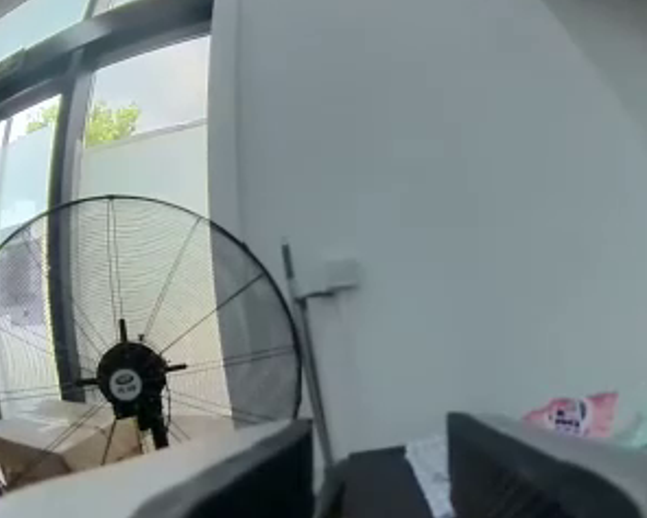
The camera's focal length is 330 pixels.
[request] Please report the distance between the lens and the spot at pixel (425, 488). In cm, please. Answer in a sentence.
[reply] The camera sees the spot at pixel (425, 488) at a depth of 43.5 cm.
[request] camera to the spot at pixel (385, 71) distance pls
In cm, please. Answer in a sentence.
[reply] The distance from the camera to the spot at pixel (385, 71) is 91.5 cm.
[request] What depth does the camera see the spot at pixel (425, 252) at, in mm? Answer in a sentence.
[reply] The spot at pixel (425, 252) has a depth from the camera of 874 mm.
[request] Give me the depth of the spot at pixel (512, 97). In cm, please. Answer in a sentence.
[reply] The z-distance from the camera to the spot at pixel (512, 97) is 86.8 cm.
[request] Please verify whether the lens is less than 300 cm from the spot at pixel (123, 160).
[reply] yes
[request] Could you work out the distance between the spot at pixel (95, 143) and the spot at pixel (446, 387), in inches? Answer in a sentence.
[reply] The Euclidean distance from the spot at pixel (95, 143) to the spot at pixel (446, 387) measures 68.8 in.
